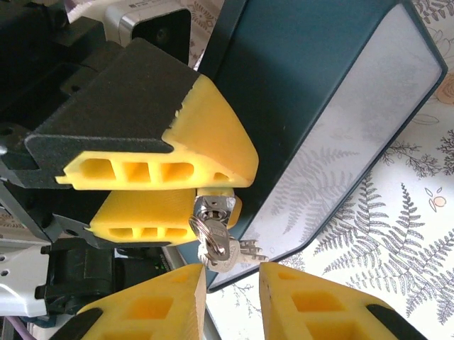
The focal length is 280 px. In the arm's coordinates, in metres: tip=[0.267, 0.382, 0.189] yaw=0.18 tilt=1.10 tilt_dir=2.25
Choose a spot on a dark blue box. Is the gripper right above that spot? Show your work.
Dark blue box: at (304, 92)
Going straight down, the gripper lands at: (390, 288)
Error right in the image ≈ 0.032 m (as if seen from straight overhead; perspective puts the point's pixel left of the landing spot)
Error up in the image ≈ 0.066 m
Image right, in the arm's axes = (cos(yaw), sin(yaw)) = (cos(0.18), sin(0.18)) = (0.984, 0.179)
Image up, in the arm's axes = (-sin(yaw), cos(yaw)) = (-0.179, 0.984)
Move = error right × image right + error up × image up = 0.032 × (0.984, 0.179) + 0.066 × (-0.179, 0.984) = (0.020, 0.071) m
New position = tip + move = (0.267, 0.382) + (0.020, 0.071) = (0.287, 0.453) m
Length of the move = √(0.020² + 0.071²) = 0.074 m
Lined up (within 0.02 m)? 0.074 ≥ 0.02, so no
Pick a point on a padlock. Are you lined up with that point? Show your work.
Padlock: at (213, 207)
Going straight down, the gripper lands at: (390, 288)
Error right in the image ≈ -0.003 m
Error up in the image ≈ 0.024 m
Image right, in the arm's axes = (cos(yaw), sin(yaw)) = (cos(0.18), sin(0.18)) = (0.984, 0.179)
Image up, in the arm's axes = (-sin(yaw), cos(yaw)) = (-0.179, 0.984)
Move = error right × image right + error up × image up = -0.003 × (0.984, 0.179) + 0.024 × (-0.179, 0.984) = (-0.007, 0.023) m
New position = tip + move = (0.267, 0.382) + (-0.007, 0.023) = (0.260, 0.405) m
Length of the move = √((-0.007)² + 0.023²) = 0.024 m
Lined up (within 0.02 m)? 0.024 ≥ 0.02, so no
